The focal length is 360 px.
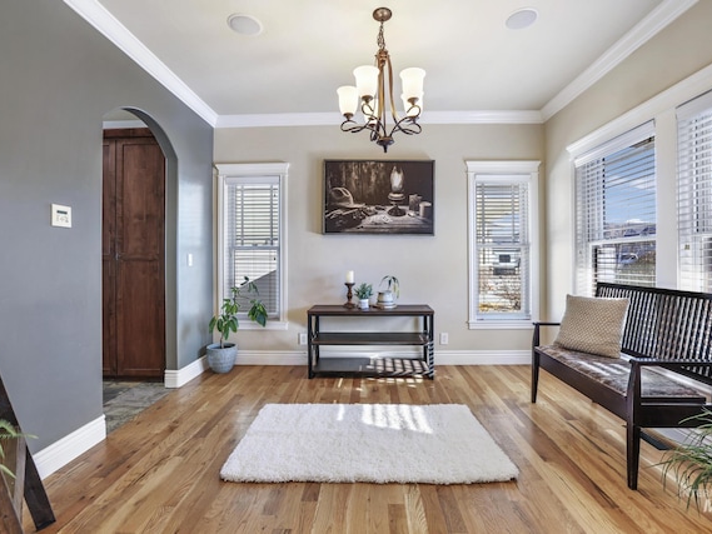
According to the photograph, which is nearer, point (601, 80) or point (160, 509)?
point (160, 509)

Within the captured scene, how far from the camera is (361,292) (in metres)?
3.68

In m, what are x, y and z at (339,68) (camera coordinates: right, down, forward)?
(-0.13, -1.64, 3.00)

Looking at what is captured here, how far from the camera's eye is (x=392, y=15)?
2329 mm

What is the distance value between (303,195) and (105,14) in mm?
2071

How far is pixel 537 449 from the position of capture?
2.11m

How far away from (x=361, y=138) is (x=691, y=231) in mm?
2923

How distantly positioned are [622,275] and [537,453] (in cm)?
163

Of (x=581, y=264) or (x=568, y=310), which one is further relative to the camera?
(x=581, y=264)

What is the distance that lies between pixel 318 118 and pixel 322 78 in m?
0.76

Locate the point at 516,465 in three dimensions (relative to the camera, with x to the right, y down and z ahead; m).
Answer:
(0.87, 1.08, 1.94)

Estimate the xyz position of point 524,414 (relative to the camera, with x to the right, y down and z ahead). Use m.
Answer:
(1.23, 1.07, 2.59)

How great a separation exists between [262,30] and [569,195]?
9.74 feet

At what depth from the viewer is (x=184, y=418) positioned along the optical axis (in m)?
2.66

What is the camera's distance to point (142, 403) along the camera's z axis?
9.75 feet

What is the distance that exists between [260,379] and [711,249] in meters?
3.50

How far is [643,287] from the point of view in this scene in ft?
7.97

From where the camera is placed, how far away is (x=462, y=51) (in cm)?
274

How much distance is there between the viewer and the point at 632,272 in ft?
8.80

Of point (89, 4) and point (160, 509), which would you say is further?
point (89, 4)

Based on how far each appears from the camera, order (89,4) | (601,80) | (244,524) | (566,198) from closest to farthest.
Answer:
(244,524)
(89,4)
(601,80)
(566,198)

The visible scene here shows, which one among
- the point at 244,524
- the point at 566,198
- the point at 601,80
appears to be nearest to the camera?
the point at 244,524

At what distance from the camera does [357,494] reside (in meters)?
1.73
